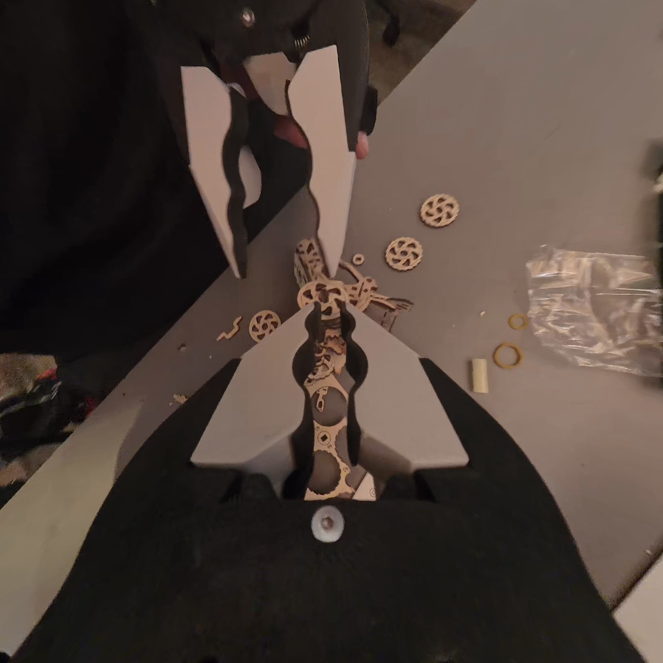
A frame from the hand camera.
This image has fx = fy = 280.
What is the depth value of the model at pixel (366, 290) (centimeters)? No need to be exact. 20 cm.
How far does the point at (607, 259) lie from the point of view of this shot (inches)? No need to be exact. 8 in.
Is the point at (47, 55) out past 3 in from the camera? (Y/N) Y.
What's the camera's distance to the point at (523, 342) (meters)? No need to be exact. 0.22 m.
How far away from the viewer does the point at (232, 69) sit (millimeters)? 148 mm.
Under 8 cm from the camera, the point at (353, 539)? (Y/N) Y.
